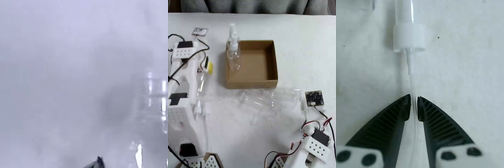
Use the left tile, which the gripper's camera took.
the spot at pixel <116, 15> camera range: 13 centimetres
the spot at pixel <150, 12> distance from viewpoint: 13 centimetres
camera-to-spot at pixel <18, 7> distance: 14 centimetres
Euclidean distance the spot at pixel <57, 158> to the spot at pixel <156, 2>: 8 centimetres
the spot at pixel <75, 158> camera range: 14 centimetres
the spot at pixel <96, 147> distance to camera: 14 centimetres
